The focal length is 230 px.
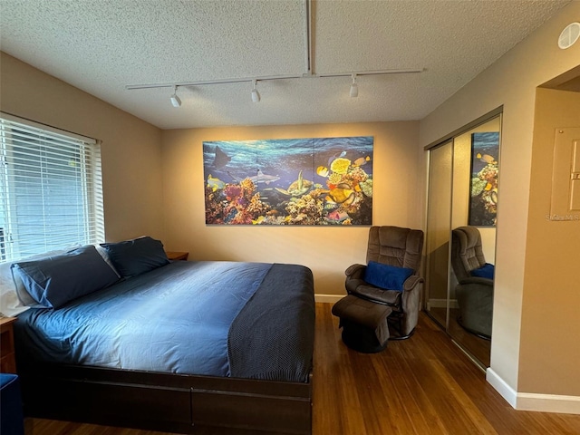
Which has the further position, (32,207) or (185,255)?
(185,255)

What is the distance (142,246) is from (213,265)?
805mm

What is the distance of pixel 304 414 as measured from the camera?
1311 millimetres

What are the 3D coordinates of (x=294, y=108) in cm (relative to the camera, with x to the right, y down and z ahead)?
(6, -131, 275)

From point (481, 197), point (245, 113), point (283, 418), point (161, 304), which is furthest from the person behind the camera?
point (245, 113)

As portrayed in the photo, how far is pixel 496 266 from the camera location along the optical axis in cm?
183

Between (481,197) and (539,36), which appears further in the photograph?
(481,197)

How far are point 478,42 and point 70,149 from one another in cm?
362

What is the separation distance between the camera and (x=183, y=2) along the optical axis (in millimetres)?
1319

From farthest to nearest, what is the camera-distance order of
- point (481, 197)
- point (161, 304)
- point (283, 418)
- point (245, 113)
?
1. point (245, 113)
2. point (481, 197)
3. point (161, 304)
4. point (283, 418)

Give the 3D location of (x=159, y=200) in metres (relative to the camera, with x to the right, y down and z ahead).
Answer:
(-1.98, -0.25, 3.50)

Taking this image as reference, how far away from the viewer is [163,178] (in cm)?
355

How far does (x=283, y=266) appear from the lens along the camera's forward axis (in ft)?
8.46

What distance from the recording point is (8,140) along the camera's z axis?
1.81 meters

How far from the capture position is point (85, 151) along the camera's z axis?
244cm

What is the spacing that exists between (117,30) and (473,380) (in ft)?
12.2

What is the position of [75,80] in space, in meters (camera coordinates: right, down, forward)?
(-1.97, -1.26, 2.12)

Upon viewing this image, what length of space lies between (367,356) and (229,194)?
2.64 m

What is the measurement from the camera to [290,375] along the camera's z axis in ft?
4.30

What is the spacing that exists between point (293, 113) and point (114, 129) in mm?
2122

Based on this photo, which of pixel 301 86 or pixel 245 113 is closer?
pixel 301 86

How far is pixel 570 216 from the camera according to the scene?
59.7 inches

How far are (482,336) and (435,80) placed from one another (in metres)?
2.38
